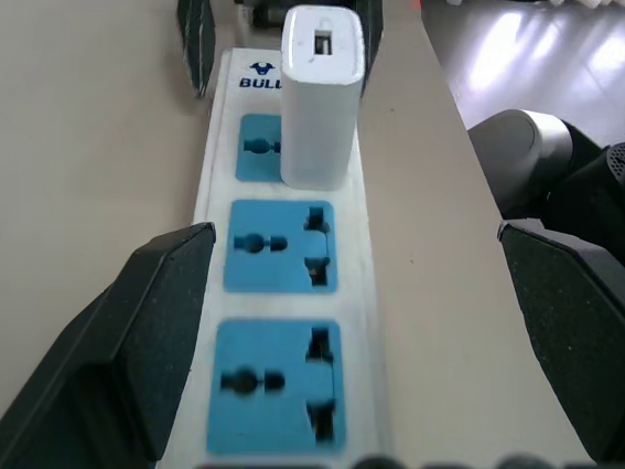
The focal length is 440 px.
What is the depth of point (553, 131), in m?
0.385
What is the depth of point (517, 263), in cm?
9.5
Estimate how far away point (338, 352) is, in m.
0.123
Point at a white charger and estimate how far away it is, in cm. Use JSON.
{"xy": [322, 95], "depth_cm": 12.7}
